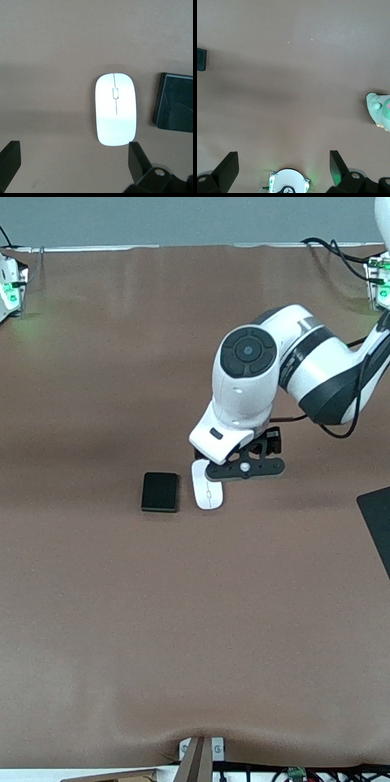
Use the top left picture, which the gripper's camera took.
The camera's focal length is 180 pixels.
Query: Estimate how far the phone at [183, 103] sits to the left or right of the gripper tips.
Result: right: 154mm
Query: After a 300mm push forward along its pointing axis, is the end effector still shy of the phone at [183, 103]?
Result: nope
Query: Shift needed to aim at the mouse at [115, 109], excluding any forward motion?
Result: right: 52mm and up: 16mm
